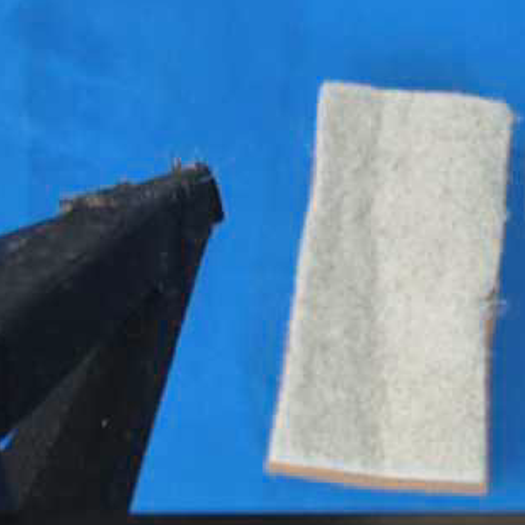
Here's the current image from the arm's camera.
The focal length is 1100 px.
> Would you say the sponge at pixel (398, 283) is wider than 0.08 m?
No
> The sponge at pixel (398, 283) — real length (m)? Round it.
0.11 m
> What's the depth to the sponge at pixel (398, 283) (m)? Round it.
0.30 m
